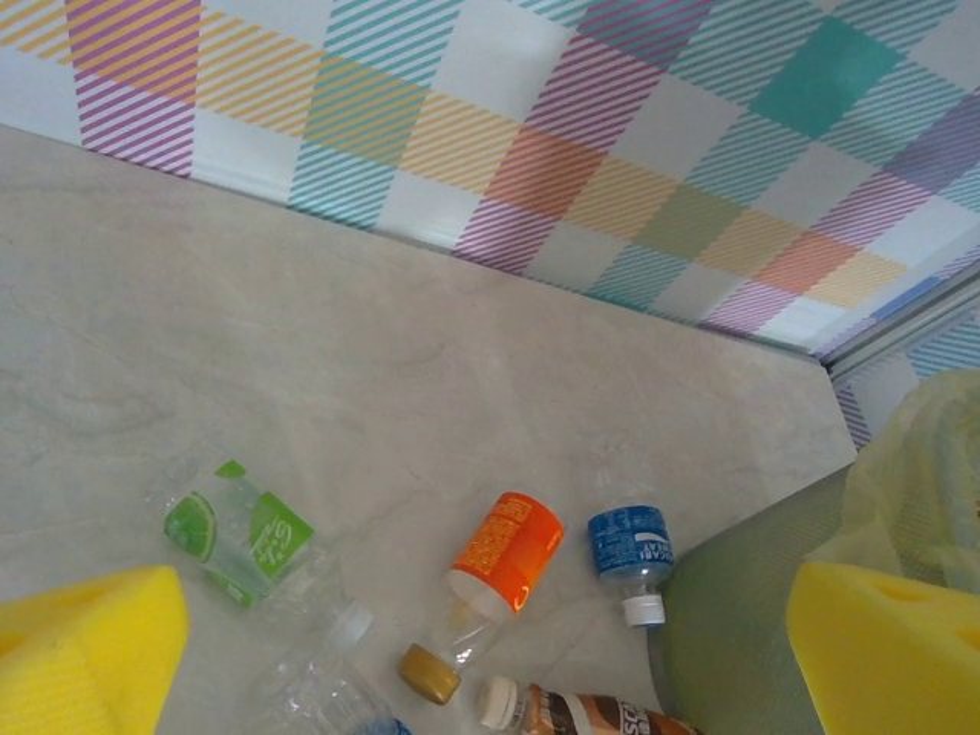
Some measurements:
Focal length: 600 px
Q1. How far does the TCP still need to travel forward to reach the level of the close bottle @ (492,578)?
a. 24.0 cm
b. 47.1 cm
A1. a

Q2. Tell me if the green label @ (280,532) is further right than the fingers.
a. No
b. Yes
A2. a

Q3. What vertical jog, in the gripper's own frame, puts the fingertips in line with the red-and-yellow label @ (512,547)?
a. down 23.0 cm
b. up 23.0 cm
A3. a

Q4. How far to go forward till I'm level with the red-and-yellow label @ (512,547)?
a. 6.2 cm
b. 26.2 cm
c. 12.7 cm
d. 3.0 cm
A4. b

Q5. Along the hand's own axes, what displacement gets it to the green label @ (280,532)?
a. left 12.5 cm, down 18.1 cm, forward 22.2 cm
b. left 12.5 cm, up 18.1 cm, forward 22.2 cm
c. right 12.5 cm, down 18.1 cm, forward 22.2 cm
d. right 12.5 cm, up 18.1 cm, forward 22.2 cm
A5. a

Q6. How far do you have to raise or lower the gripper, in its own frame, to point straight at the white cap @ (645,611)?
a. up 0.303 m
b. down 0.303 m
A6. b

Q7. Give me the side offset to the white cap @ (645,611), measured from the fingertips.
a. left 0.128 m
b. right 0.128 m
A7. b

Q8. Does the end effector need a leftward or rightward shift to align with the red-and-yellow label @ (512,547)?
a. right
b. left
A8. a

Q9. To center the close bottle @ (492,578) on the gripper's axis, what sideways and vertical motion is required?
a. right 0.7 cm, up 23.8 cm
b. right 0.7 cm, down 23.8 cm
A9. b

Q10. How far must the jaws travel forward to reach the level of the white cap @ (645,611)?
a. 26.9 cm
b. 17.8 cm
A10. a

